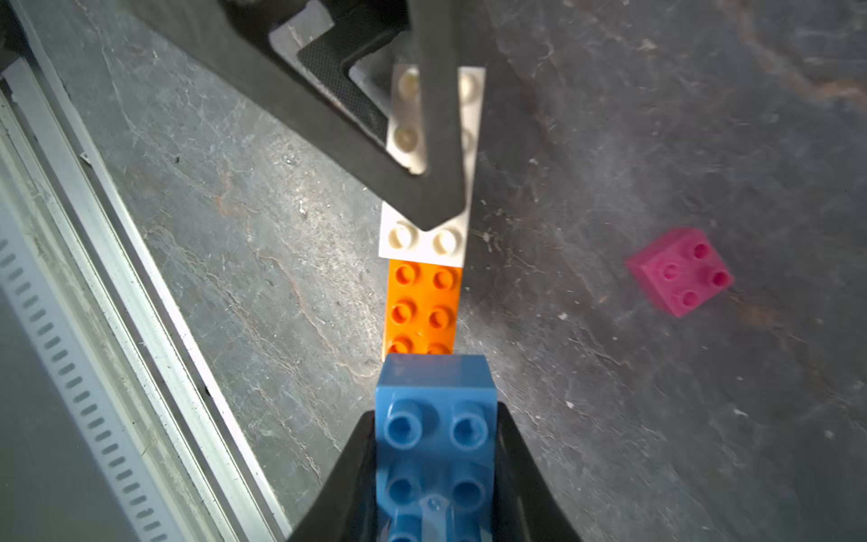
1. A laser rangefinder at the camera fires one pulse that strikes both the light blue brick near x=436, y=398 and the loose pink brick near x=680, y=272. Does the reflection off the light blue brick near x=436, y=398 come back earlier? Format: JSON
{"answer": "yes"}
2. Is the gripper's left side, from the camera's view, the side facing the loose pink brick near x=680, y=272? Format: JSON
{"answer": "no"}
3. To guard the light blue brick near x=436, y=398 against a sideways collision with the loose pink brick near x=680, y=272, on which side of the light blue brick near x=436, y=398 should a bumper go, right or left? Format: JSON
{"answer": "right"}
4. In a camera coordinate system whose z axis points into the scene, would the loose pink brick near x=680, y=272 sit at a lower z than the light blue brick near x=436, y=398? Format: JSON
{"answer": "no"}
